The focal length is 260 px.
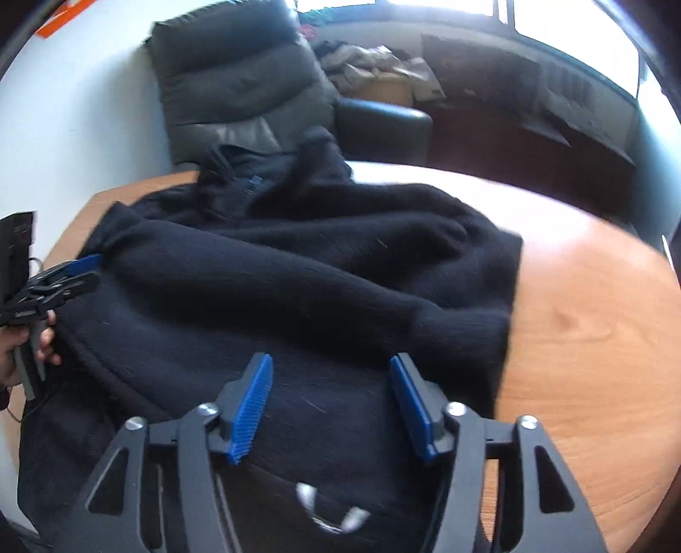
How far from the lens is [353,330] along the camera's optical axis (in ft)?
0.434

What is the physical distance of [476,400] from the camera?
10.8 cm

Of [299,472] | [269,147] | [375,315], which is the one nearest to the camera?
[299,472]

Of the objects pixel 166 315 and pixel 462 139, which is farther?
pixel 462 139

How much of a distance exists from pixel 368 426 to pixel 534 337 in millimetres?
147

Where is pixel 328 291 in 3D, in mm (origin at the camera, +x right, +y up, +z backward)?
(-2, 0, -134)

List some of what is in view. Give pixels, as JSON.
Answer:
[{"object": "thin black cable", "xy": [18, 420]}]

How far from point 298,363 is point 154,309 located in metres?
0.112

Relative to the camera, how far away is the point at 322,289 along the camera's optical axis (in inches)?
5.33

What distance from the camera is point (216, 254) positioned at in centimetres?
15.1

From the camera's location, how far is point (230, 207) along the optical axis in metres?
0.294

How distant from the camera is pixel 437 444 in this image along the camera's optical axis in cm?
6.5

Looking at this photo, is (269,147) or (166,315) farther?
(269,147)

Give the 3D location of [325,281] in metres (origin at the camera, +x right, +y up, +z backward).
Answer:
(-0.004, 0.005, -0.136)

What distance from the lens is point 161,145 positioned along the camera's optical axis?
2.355ft

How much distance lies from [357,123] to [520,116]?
2.737 feet

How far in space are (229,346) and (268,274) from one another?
0.154 feet

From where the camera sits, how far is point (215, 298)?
0.474 ft
